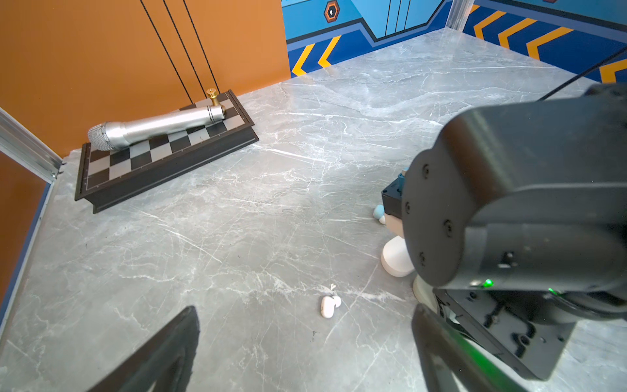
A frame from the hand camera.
Input: gripper has to go right for the white earbuds at 328,305?
Output: yes
Input: Is the gripper going to be short of the white earbuds at 328,305 even after moving 20 centimeters in the direction it points?
Output: no
